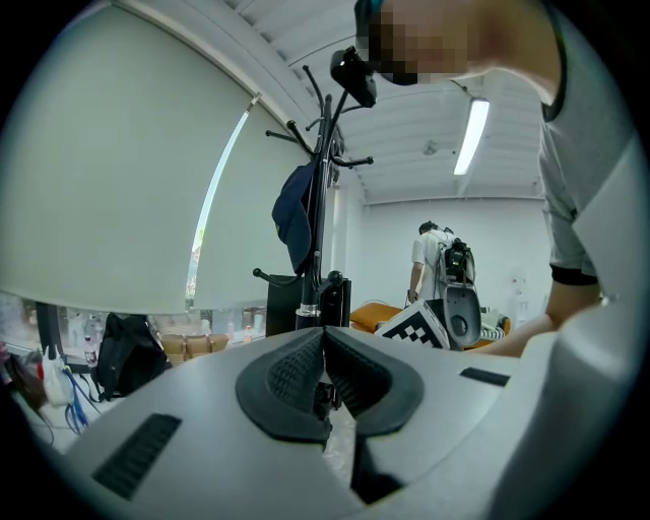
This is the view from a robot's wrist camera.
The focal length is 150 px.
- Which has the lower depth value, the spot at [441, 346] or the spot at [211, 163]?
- That's the spot at [441, 346].
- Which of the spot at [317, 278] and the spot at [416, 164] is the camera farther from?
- The spot at [416, 164] is deeper.
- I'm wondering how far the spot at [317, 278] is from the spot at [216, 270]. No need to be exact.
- Best guess: 85 centimeters.
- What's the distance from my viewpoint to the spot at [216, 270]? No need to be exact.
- 85 centimeters or so.
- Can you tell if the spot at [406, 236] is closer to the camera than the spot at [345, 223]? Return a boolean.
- False
